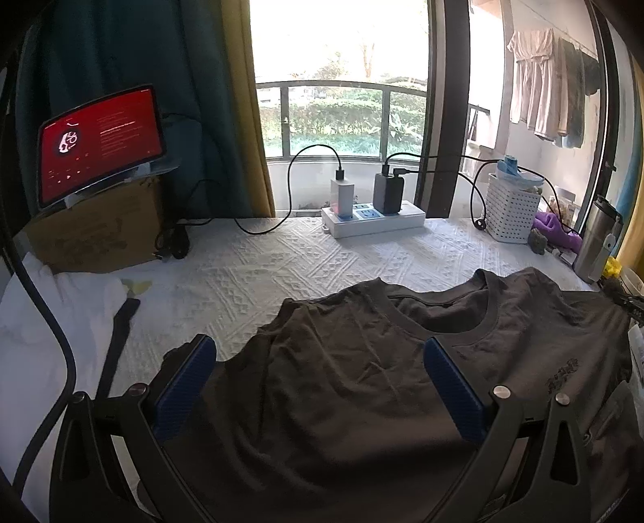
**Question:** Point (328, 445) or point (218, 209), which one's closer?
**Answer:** point (328, 445)

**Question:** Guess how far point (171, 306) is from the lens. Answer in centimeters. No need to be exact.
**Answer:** 26

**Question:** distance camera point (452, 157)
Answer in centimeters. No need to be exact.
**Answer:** 44

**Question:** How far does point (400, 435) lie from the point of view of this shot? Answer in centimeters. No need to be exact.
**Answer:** 15

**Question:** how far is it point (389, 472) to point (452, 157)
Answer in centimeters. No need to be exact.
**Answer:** 54

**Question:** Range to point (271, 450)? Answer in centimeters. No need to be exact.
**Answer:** 13

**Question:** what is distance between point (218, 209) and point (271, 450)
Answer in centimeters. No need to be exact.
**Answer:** 42

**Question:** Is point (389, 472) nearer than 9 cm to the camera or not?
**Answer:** no

